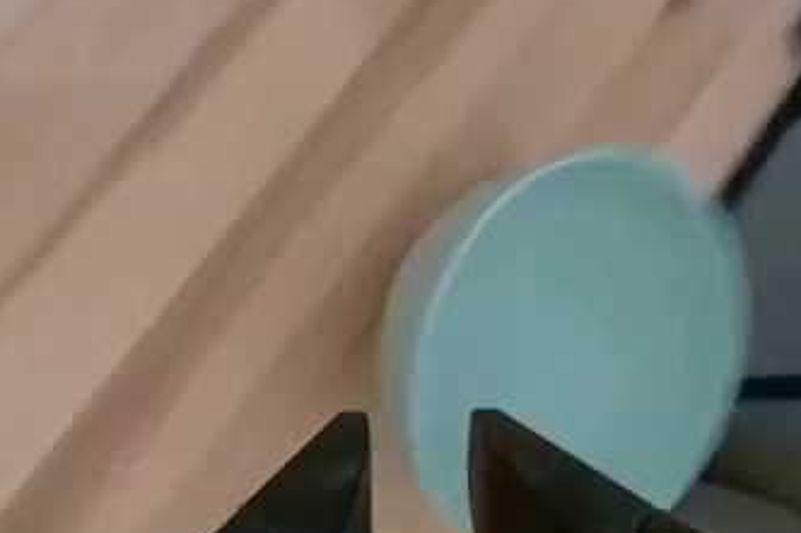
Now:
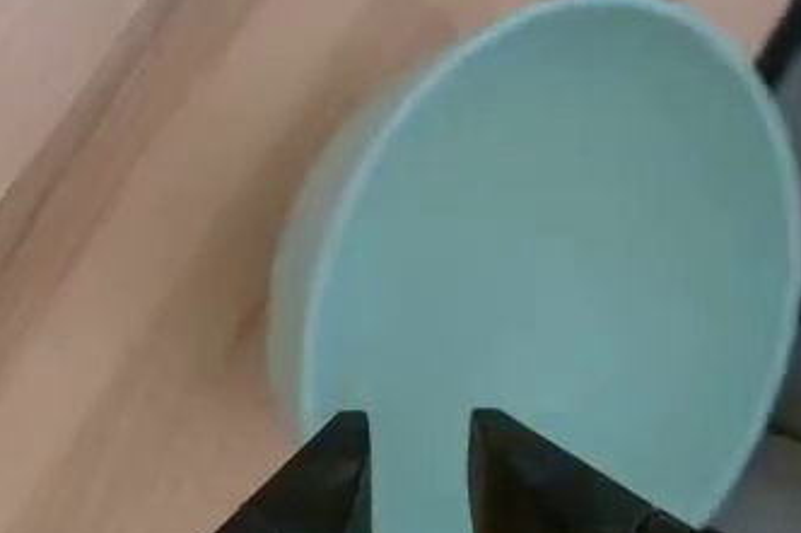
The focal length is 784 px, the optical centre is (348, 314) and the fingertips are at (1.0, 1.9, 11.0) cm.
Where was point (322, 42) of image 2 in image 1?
[422, 155]
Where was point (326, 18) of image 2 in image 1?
[426, 140]
